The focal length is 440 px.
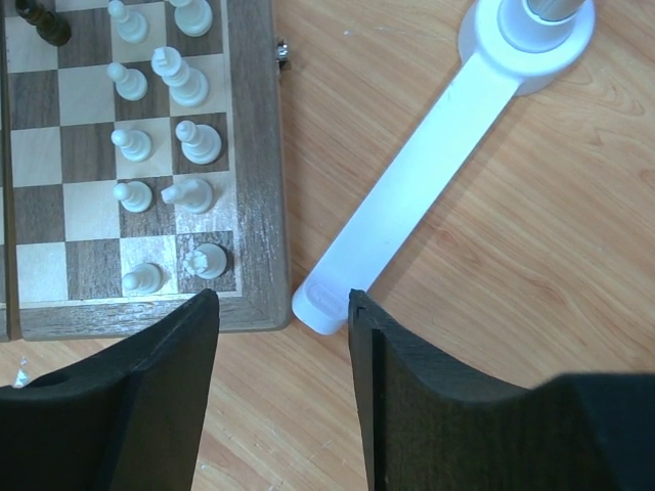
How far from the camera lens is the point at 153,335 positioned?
0.324 feet

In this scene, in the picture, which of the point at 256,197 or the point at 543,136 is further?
the point at 543,136

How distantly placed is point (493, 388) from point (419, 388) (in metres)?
0.013

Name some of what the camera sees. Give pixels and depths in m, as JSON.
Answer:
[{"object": "white rows", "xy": [134, 143], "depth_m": 0.212}]

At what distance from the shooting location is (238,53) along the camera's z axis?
0.223 m

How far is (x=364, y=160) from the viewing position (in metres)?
0.248

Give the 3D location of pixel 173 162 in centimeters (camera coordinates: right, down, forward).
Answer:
(-8.0, -4.3, 22.3)

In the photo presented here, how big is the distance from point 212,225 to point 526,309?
0.174 meters

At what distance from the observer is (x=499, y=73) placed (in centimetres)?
22.5

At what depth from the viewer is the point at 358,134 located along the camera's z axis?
0.248m

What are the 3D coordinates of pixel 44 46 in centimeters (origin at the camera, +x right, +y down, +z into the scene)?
(-15.1, -10.6, 22.3)

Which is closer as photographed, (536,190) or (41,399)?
(41,399)

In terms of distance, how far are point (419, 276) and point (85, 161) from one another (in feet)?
0.621

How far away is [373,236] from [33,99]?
0.194m

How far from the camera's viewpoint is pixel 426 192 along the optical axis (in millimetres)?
227

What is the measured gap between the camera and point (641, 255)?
24.5 cm

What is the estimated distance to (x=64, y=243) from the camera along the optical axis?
0.223 metres

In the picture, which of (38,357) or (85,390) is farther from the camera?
(38,357)
